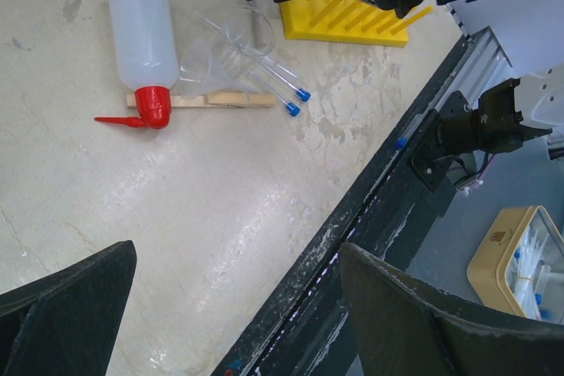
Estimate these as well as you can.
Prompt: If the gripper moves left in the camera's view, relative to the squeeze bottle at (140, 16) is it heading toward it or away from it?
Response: Toward it.

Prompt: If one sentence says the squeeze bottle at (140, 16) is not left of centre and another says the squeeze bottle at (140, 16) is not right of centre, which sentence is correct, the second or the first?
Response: The second.

